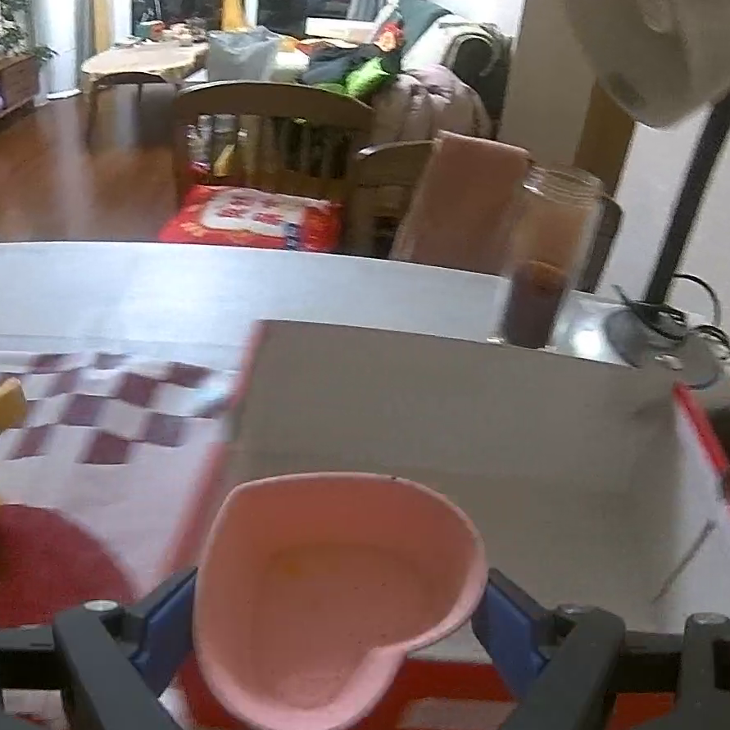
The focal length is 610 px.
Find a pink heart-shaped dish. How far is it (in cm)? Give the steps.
Location: (339, 600)
Endpoints: (195, 592), (467, 620)
Size in pixels = √((467 - 195)² + (620 - 592)²) = 273 px
True size ≈ 5.7 cm
Distance = focal length · true size / size in pixels = 610 · 5.7 / 273 = 12.7 cm
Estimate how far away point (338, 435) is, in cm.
40.0
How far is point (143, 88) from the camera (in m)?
3.592
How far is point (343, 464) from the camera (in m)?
0.413
